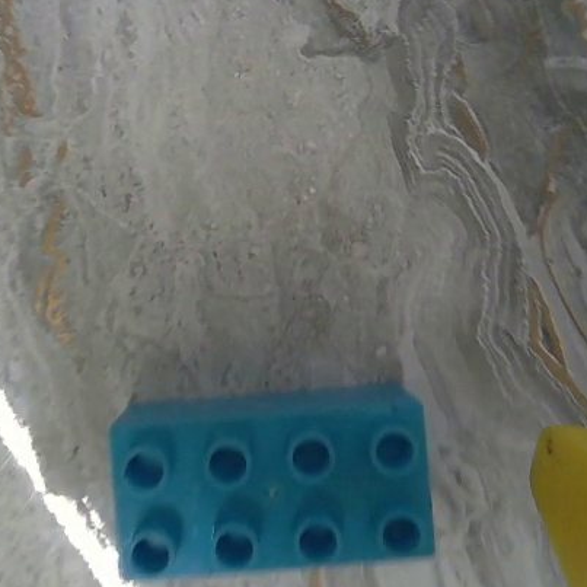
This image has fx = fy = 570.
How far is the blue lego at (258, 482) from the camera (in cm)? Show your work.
True size ≈ 6.2 cm
Opposite edges: (115, 494), (427, 468)
Size in the image = √((427 - 115)² + (494 - 468)²) = 313 px
Depth = focal length · true size / size in the image = 570 · 6.2 / 313 = 11.3 cm
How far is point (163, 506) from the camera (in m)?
0.11
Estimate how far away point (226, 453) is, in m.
0.11
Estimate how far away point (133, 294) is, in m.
0.13
